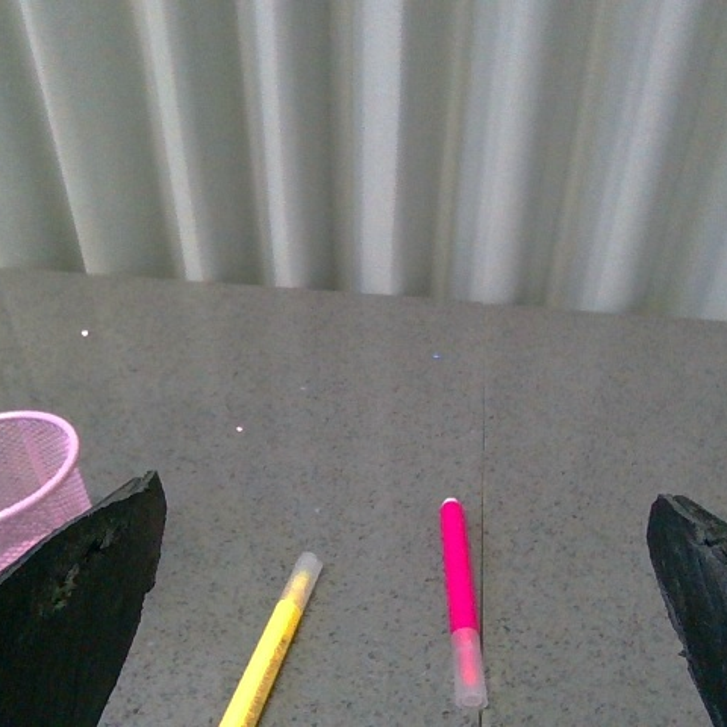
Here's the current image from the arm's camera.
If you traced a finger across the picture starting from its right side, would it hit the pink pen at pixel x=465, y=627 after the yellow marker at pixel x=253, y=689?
no
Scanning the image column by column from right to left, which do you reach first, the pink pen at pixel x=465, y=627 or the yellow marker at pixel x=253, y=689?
the pink pen
